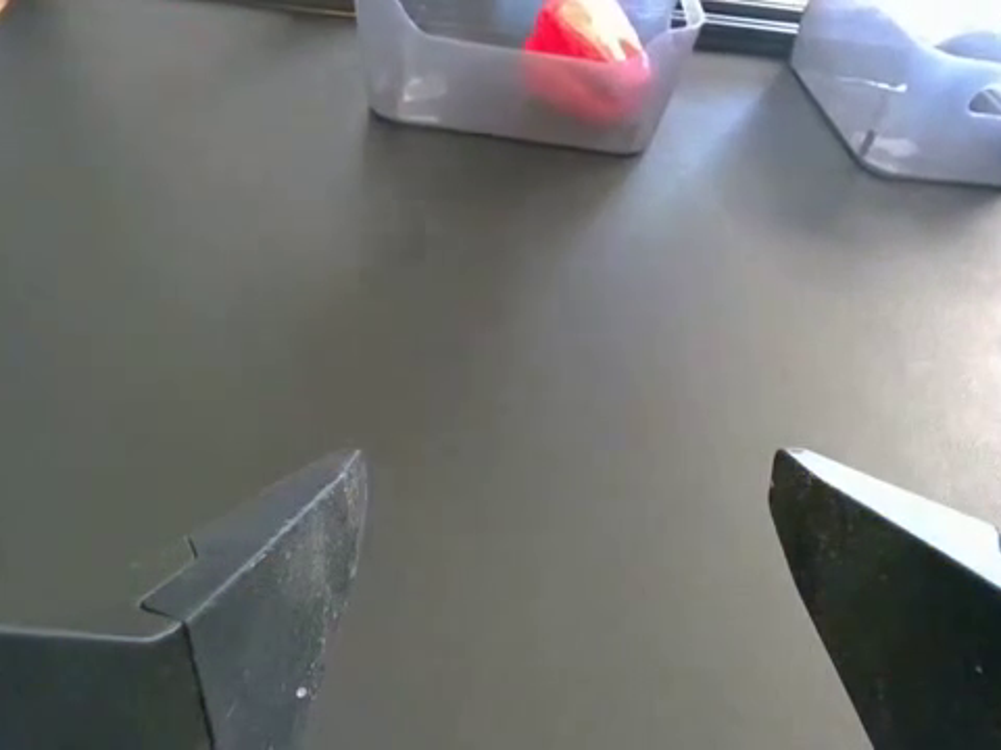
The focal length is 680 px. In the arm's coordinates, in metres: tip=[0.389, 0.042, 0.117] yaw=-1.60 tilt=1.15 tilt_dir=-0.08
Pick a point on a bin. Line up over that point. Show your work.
Bin: pixel (522, 78)
Where the gripper would land: (519, 727)
Error right in the picture ≈ -0.007 m
Error up in the picture ≈ 0.302 m
Picture right, in the arm's axes = (cos(yaw), sin(yaw)) = (cos(-1.60), sin(-1.60)) = (-0.029, -1.000)
Picture up, in the arm's axes = (-sin(yaw), cos(yaw)) = (1.000, -0.029)
Move = error right · picture right + error up · picture up = -0.007 · (-0.029, -1.000) + 0.302 · (1.000, -0.029) = (0.302, -0.002) m
Goal = tip + move = (0.389, 0.042) + (0.302, -0.002) = (0.691, 0.040) m
Distance to move = √(0.302² + (-0.002)²) = 0.302 m
Lined up before moving (within 0.02 m)? 0.302 ≥ 0.02, so no
